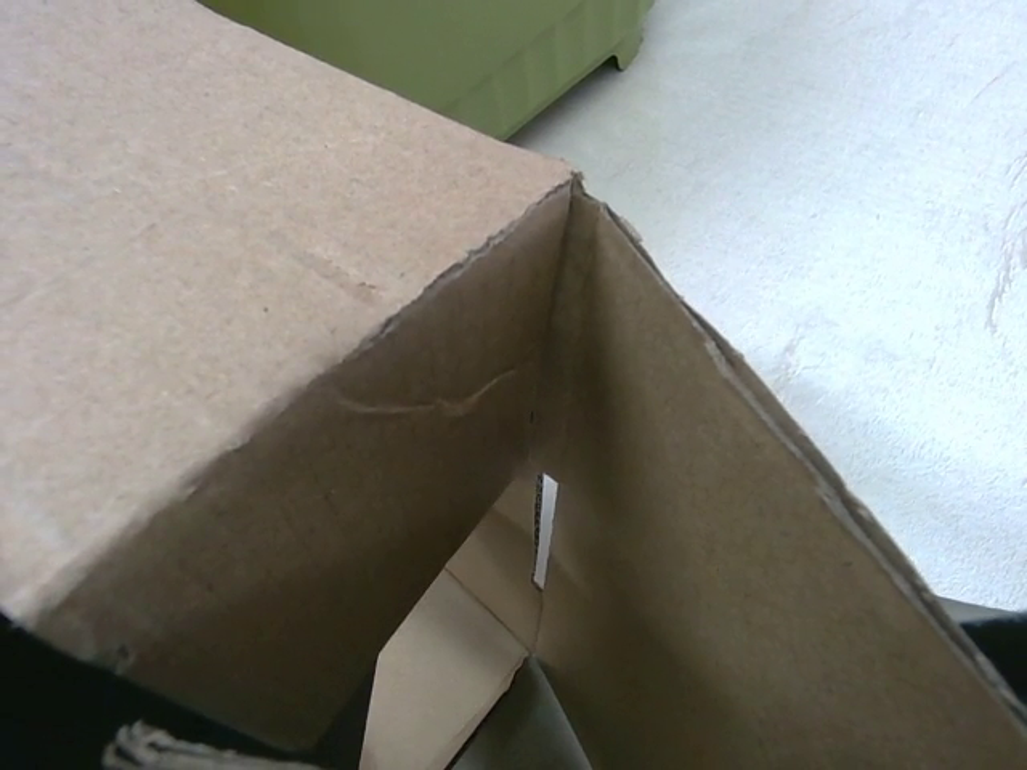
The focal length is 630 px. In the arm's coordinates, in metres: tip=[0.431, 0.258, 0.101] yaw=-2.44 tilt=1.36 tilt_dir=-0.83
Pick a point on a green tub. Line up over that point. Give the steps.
Green tub: pixel (487, 63)
Spot straight below the gripper: (520, 470)
Gap right in the image ≈ -0.015 m
Gap up in the image ≈ 0.165 m
Image right, in the arm's axes = (cos(yaw), sin(yaw)) = (cos(-2.44), sin(-2.44)) = (-0.764, -0.645)
Image up, in the arm's axes = (-sin(yaw), cos(yaw)) = (0.645, -0.764)
Move = gap right × image right + gap up × image up = -0.015 × (-0.764, -0.645) + 0.165 × (0.645, -0.764) = (0.118, -0.116) m
New position = tip + move = (0.431, 0.258) + (0.118, -0.116) = (0.549, 0.142) m
Distance to move = √(0.118² + (-0.116)²) = 0.165 m
Already lined up (within 0.02 m)? 0.165 ≥ 0.02, so no
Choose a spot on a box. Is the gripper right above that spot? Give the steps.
Box: pixel (315, 320)
Spot straight below the gripper: (520, 470)
Gap right in the image ≈ -0.003 m
Gap up in the image ≈ -0.018 m, ignoring height (the point only appears above the landing spot because of the viewpoint)
Image right, in the arm's axes = (cos(yaw), sin(yaw)) = (cos(-2.44), sin(-2.44)) = (-0.764, -0.645)
Image up, in the arm's axes = (-sin(yaw), cos(yaw)) = (0.645, -0.764)
Move = gap right × image right + gap up × image up = -0.003 × (-0.764, -0.645) + (-0.018) × (0.645, -0.764) = (-0.009, 0.016) m
New position = tip + move = (0.431, 0.258) + (-0.009, 0.016) = (0.422, 0.274) m
Distance to move = √((-0.009)² + 0.016²) = 0.018 m
Lined up (within 0.02 m)? 0.018 < 0.02, so yes
